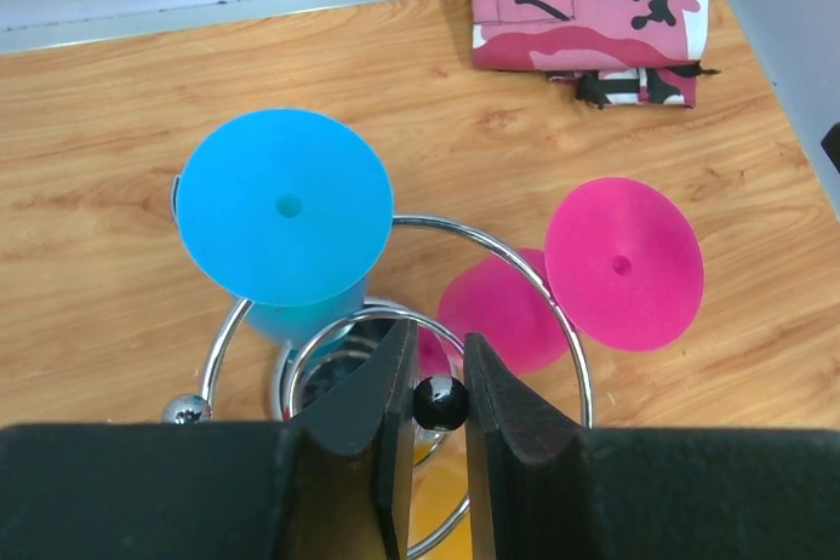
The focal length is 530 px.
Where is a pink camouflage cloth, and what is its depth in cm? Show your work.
Position in the image: (610, 32)
Opposite edges: (473, 42), (706, 42)
Size in the image = 706 - 473 = 233 px
Actual size ≈ 22.5 cm
Distance from the camera = focal length × actual size / size in the image = 530 × 22.5 / 233 = 51.2 cm
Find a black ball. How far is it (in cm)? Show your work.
Position in the image: (439, 395)
Opposite edges: (441, 376), (441, 430)
Size in the image = 430 - 376 = 54 px
Actual size ≈ 1.2 cm
Distance from the camera = focal length × actual size / size in the image = 530 × 1.2 / 54 = 11.8 cm
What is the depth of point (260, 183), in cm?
18.6
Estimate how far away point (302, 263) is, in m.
0.184
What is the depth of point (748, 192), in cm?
56.4
